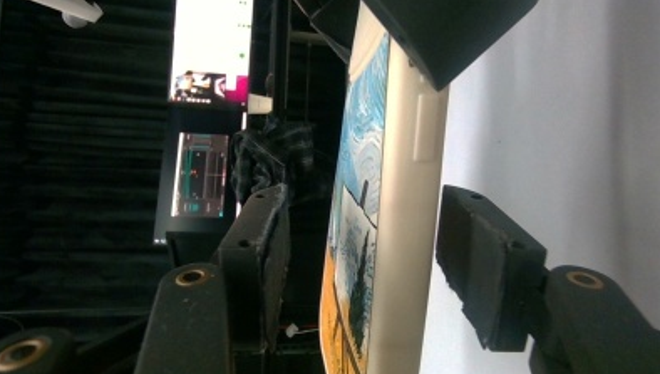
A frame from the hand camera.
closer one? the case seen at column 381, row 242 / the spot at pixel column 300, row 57 case seen at column 381, row 242
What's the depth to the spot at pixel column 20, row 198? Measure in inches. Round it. 79
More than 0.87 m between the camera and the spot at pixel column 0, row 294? Yep
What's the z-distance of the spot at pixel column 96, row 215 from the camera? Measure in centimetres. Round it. 203
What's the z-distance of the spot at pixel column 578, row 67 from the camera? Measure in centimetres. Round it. 16
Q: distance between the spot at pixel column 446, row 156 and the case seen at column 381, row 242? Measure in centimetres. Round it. 20
